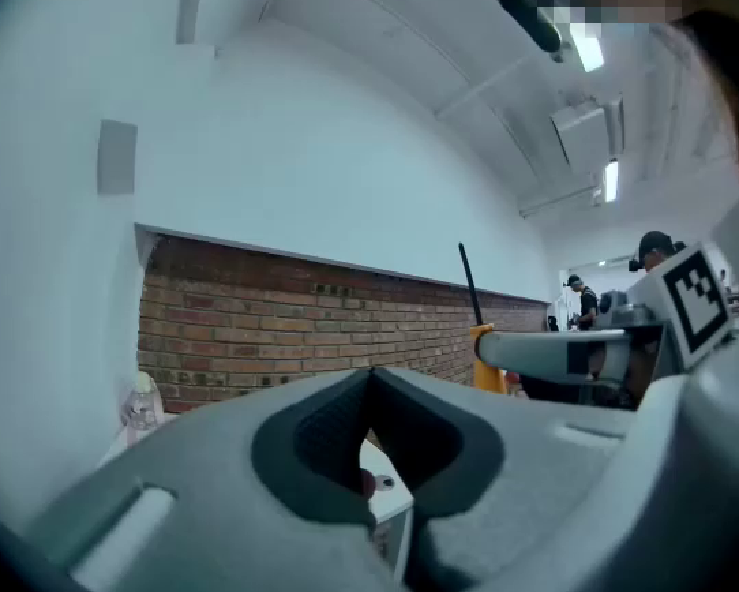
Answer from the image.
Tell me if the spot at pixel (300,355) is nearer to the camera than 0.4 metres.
No
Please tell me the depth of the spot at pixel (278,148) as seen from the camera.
0.70 metres
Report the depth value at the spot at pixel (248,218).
0.65 metres
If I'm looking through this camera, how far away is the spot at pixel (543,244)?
3.64 metres
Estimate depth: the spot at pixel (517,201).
2.80 metres
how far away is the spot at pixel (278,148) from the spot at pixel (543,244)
5.18 metres
